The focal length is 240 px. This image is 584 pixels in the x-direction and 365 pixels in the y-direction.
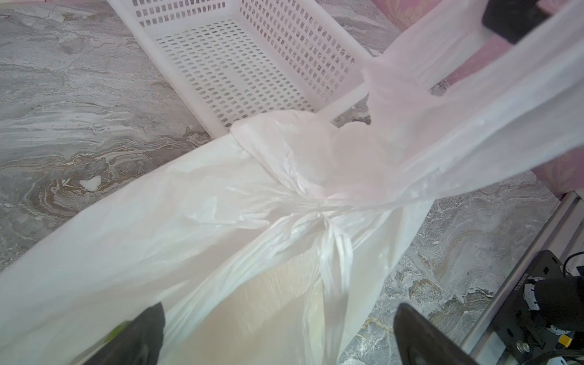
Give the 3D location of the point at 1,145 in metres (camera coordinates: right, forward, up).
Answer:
(-0.336, 0.257, 0.039)

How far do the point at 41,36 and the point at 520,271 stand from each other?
0.81 metres

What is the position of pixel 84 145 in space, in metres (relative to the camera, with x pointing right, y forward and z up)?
(-0.262, 0.285, 0.044)

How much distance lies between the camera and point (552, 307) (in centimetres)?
34.9

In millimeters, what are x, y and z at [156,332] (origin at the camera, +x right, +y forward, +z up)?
(-51, 88, -53)

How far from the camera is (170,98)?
1.147ft

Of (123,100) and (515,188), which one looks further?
(515,188)

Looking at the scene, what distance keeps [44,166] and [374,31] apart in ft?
2.23

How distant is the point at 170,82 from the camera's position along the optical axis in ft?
0.78

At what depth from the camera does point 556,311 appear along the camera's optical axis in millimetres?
345

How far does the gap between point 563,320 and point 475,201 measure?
0.18 metres

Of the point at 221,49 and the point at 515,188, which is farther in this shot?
the point at 515,188

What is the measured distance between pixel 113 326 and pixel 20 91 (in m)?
0.33

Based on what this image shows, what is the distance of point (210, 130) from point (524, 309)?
0.49 meters

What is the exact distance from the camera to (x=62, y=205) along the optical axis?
0.826 ft

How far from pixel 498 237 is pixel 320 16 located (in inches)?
17.70

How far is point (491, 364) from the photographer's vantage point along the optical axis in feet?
1.07

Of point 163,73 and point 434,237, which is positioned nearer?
point 163,73

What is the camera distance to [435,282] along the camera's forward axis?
0.35 metres

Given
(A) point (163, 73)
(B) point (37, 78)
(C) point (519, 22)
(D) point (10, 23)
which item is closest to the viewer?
(C) point (519, 22)

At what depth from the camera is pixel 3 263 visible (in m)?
0.22

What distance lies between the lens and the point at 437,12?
0.11 meters

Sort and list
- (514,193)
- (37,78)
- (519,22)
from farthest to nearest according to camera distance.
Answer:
(514,193) > (37,78) > (519,22)
